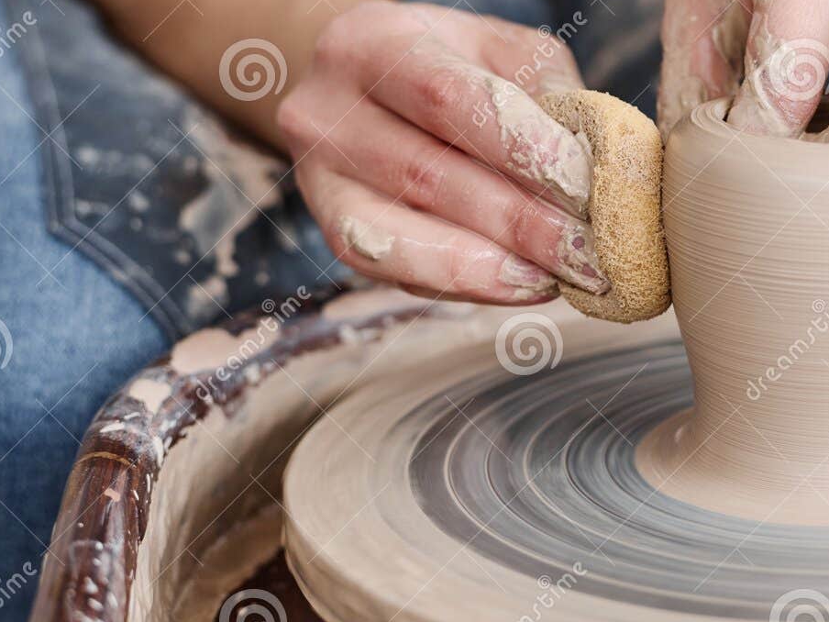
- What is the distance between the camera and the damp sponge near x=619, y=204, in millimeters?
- 661 mm
